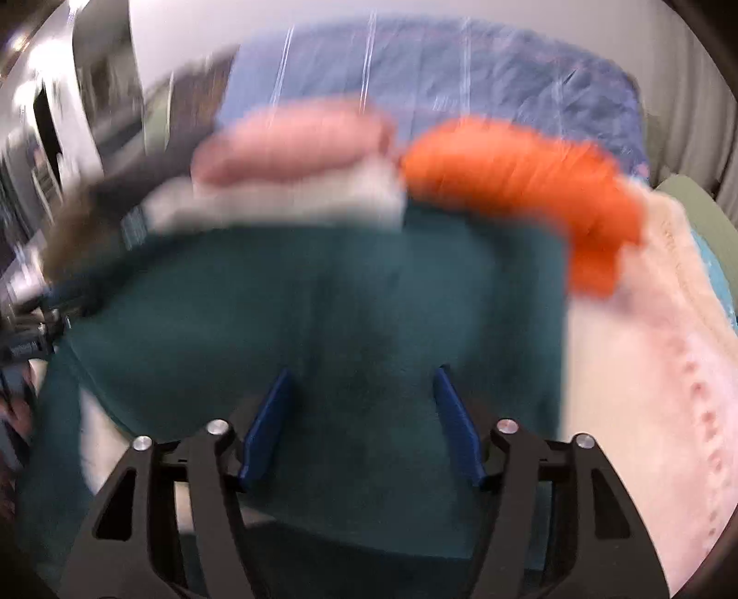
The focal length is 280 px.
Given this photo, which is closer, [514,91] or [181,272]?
[181,272]

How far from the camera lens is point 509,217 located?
16.7 centimetres

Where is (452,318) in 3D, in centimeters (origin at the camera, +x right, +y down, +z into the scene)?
(4.5, 1.0, 14.4)

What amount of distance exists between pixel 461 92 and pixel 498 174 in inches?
29.04

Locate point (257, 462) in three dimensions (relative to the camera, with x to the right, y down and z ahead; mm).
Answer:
(-32, 47, 68)

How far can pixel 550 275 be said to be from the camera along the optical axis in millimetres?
147

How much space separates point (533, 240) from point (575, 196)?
0.170 ft

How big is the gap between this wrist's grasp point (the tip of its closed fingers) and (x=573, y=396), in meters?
0.127

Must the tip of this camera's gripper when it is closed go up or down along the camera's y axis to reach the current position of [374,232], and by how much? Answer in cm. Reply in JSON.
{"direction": "up", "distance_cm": 7.7}

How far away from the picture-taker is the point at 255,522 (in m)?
0.083

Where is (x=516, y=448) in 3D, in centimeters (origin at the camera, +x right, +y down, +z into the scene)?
(4.2, 4.2, 6.3)

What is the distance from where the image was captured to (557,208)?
153mm

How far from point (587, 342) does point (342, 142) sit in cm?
24.8

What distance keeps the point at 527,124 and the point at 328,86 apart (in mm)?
626

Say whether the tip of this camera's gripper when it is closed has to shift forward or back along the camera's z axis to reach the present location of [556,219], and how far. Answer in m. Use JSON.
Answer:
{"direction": "forward", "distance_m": 0.027}

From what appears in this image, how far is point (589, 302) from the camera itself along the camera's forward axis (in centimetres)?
17.3

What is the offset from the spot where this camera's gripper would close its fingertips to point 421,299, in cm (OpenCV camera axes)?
(2.8, -3.7, 1.9)

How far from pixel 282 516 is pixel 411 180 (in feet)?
0.703

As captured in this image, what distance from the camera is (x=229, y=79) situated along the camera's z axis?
747mm

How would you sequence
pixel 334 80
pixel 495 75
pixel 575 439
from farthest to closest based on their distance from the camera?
pixel 334 80 → pixel 495 75 → pixel 575 439

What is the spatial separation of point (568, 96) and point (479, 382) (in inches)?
39.06

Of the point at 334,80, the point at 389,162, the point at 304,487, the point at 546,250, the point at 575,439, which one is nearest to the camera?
the point at 575,439

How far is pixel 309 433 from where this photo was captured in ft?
0.345

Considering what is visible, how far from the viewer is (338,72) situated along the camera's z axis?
695 millimetres

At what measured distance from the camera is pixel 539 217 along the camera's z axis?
161 millimetres

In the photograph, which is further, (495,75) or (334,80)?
(334,80)
